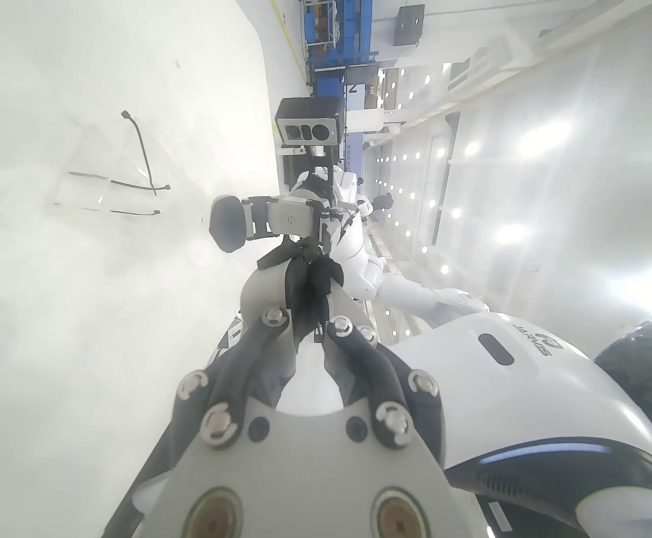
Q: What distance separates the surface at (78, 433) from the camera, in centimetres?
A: 19 cm
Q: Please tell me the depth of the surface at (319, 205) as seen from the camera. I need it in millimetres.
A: 252 mm
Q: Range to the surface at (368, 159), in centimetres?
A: 660 cm
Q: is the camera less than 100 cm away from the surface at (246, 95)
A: yes
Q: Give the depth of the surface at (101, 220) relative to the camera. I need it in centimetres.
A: 21 cm
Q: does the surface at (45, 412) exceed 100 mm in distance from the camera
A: yes
